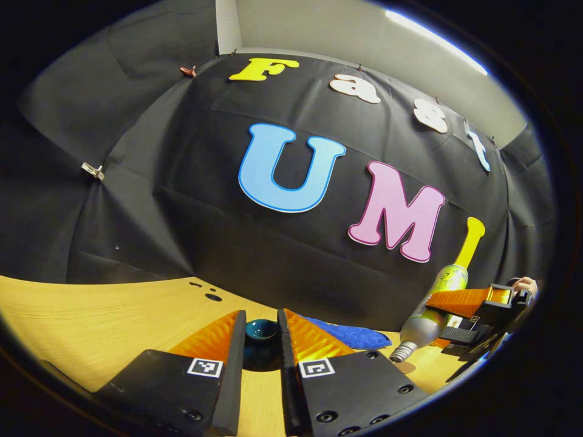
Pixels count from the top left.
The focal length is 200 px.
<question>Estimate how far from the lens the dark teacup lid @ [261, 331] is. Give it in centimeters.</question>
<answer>In camera coordinates, the dark teacup lid @ [261, 331] has a depth of 10.5 centimeters.</answer>
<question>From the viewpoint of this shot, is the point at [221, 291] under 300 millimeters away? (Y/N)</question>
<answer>N</answer>
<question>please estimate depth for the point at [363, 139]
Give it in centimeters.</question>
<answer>The z-distance from the camera to the point at [363, 139] is 63.6 centimeters.</answer>
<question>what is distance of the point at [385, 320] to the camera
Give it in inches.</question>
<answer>The estimated depth of the point at [385, 320] from the camera is 22.7 inches.</answer>
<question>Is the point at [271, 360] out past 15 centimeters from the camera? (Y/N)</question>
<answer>N</answer>
